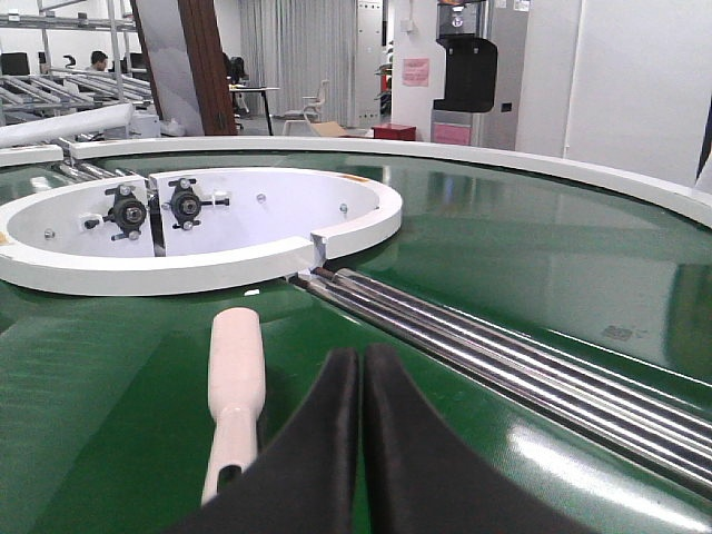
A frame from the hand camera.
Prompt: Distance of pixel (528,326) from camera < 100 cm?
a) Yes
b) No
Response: a

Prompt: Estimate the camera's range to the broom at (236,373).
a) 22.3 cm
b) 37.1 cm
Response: b

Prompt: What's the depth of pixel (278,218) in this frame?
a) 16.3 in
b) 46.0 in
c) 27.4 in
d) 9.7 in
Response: b

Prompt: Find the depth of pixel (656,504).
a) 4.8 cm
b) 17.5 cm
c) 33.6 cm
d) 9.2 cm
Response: c

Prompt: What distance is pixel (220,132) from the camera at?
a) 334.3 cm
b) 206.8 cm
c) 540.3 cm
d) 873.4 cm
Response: b

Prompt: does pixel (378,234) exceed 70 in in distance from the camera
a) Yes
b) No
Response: b

